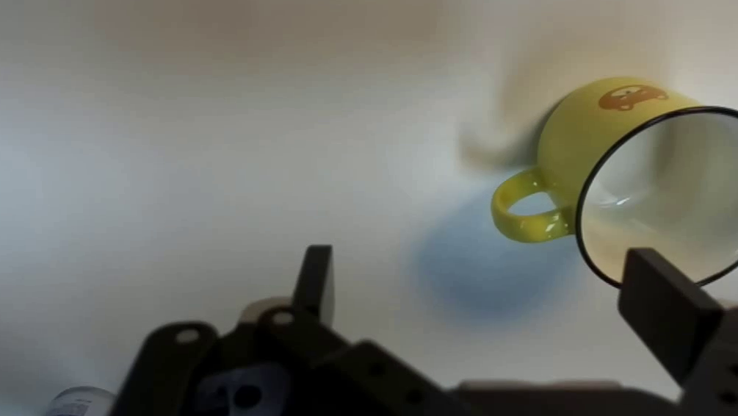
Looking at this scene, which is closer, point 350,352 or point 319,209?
point 350,352

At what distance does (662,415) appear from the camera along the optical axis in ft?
0.29

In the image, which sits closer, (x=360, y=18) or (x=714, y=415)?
(x=714, y=415)

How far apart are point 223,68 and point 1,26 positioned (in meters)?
0.11

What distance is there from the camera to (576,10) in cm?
28.5

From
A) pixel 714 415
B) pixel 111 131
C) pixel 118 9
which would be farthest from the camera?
pixel 111 131

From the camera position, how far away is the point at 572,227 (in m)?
0.26

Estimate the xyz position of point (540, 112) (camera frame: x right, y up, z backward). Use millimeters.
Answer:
(100, 56, -311)

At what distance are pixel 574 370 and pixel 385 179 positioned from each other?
217 millimetres

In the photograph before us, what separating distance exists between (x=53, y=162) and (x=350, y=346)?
291mm

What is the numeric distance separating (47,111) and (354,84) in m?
0.17

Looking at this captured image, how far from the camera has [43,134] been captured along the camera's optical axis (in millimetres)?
312

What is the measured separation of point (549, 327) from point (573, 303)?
0.03 metres

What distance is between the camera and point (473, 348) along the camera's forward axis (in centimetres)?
39.5

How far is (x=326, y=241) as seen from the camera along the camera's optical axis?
1.145 feet

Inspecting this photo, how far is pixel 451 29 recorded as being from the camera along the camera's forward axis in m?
0.29

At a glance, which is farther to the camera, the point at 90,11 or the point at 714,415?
the point at 90,11

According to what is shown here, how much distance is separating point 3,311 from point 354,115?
0.901 ft

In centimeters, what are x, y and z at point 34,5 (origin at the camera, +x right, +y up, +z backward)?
(-17.2, 10.4, -27.9)

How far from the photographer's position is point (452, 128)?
315mm

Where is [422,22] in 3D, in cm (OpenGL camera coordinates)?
(2.9, 9.9, -28.6)

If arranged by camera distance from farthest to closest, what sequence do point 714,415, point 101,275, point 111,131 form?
point 101,275
point 111,131
point 714,415

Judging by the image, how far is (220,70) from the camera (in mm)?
296
